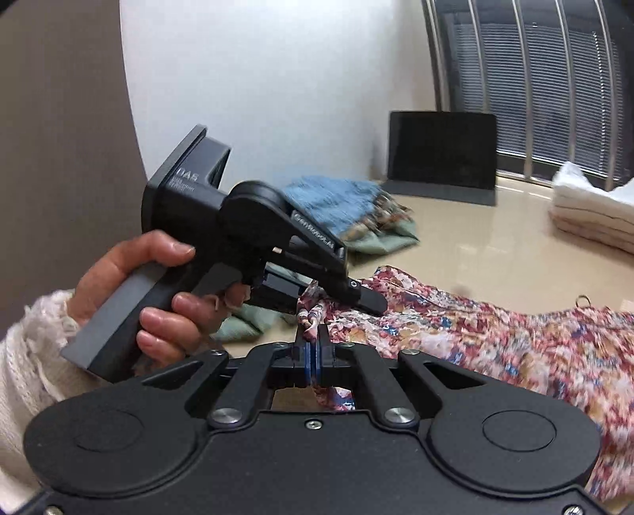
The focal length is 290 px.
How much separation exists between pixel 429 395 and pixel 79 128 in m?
0.555

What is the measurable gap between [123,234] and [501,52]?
1.000m

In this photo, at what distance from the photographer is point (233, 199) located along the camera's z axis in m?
0.165

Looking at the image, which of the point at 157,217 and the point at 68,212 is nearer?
the point at 157,217

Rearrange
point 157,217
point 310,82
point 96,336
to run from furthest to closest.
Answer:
point 310,82 → point 157,217 → point 96,336

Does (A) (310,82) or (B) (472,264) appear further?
(A) (310,82)

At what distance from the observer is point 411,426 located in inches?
2.00

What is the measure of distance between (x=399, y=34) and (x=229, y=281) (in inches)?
35.75

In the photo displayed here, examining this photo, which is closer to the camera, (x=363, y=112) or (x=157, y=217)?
(x=157, y=217)

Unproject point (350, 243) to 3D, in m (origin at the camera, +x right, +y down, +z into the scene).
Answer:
(0.051, -0.021, 0.392)

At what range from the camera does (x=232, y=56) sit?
40.8cm

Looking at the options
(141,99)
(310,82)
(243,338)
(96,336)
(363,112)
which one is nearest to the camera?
(96,336)

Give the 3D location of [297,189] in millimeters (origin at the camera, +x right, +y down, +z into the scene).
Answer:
(-23, -114, 482)

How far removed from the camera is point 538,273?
0.303m

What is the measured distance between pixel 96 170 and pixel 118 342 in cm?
40.1

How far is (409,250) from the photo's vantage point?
403 millimetres

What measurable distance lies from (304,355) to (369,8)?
87.0 cm

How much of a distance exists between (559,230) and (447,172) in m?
0.319

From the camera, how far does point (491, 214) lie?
0.475m

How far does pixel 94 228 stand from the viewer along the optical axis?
438 millimetres

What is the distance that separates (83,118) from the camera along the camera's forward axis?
1.083 feet

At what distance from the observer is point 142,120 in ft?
1.157

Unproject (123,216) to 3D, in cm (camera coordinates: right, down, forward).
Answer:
(-32.1, -7.1, 42.7)
